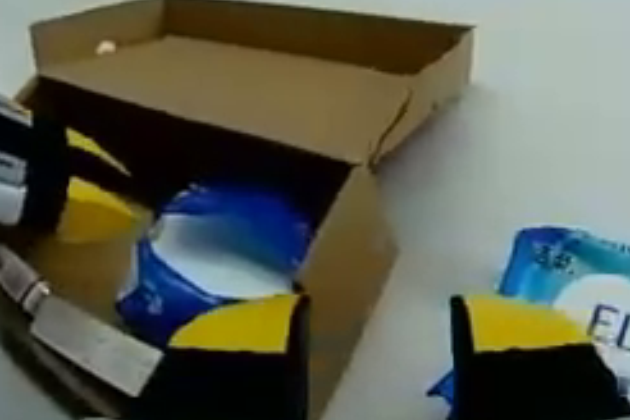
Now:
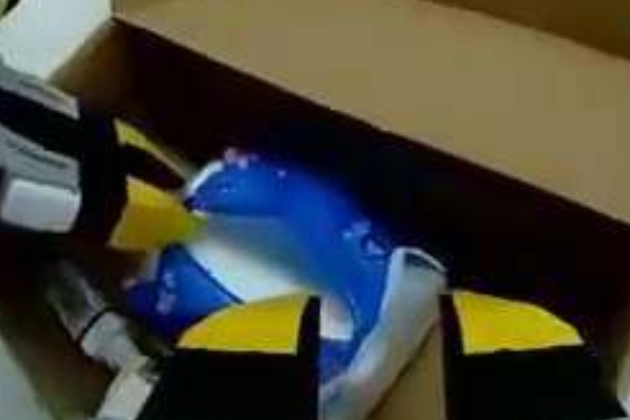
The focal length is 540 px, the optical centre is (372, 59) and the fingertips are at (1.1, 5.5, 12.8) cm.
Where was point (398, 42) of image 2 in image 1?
[229, 77]
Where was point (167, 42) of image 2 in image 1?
[80, 89]
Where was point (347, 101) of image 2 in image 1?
[205, 115]
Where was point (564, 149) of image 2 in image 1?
[326, 126]
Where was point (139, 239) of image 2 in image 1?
[87, 234]
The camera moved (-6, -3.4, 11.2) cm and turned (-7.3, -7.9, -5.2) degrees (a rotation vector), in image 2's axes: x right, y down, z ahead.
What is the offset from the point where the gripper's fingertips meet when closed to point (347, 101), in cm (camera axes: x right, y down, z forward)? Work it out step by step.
In image 1: (205, 115)
Lens distortion: too large to triangulate
Depth by eye ≈ 20.2 cm
Right of the camera = (x − centre x) × depth ÷ focal length = (347 − 372) × 20.2 ÷ 540 = -0.9 cm
Down from the camera = (y − centre y) × depth ÷ focal length = (101 − 59) × 20.2 ÷ 540 = 1.6 cm
From the fingertips = (right, down, depth) − fingertips = (-0.9, 1.6, 20.2) − (1.1, 5.5, 12.8) = (-2.0, -3.9, 7.4) cm
If I closed now, would that point be between the fingertips? no
